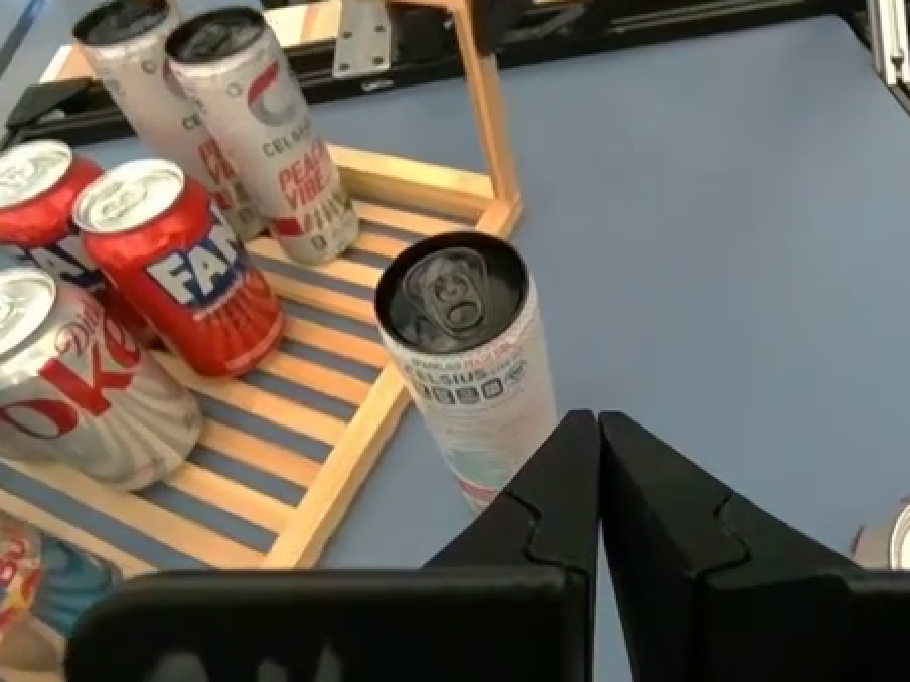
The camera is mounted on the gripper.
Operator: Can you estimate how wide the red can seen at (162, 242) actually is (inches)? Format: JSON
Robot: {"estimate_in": 2.2}
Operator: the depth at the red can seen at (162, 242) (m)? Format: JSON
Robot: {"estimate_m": 0.301}
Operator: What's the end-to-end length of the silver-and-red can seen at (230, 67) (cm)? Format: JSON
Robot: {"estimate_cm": 15.3}
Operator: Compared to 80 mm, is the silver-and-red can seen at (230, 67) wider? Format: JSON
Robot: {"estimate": false}
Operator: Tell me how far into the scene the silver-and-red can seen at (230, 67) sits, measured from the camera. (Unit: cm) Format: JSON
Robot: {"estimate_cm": 32.5}
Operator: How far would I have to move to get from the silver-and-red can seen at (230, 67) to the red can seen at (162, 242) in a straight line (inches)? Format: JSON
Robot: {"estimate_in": 3.8}
